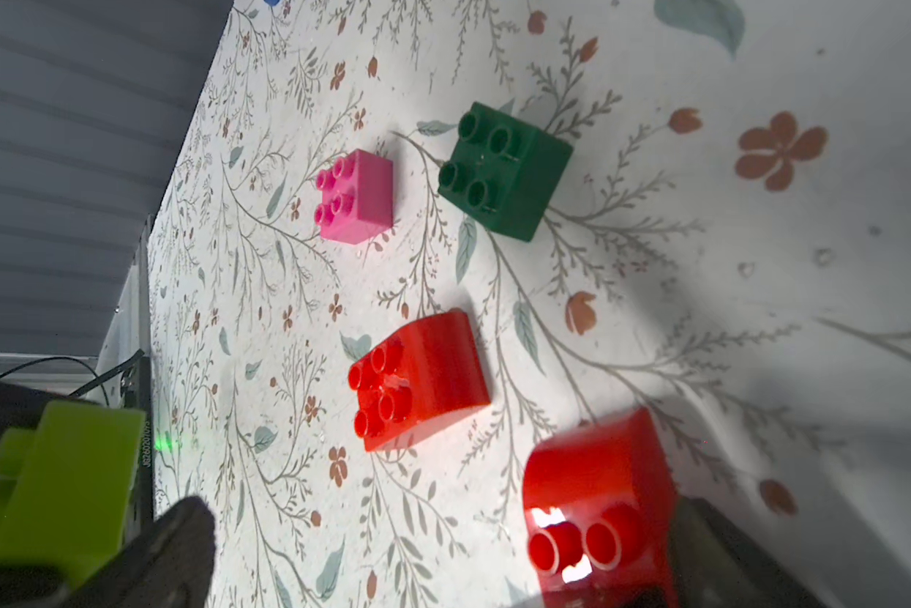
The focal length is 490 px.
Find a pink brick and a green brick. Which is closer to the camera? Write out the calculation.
Pink brick: at (358, 184), depth ≈ 21.6 cm
Green brick: at (499, 177), depth ≈ 15.1 cm
Compare the depths: 15.1 < 21.6
Closer to the camera: green brick
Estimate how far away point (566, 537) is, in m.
0.11
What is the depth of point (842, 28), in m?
0.11
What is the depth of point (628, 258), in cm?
13.5
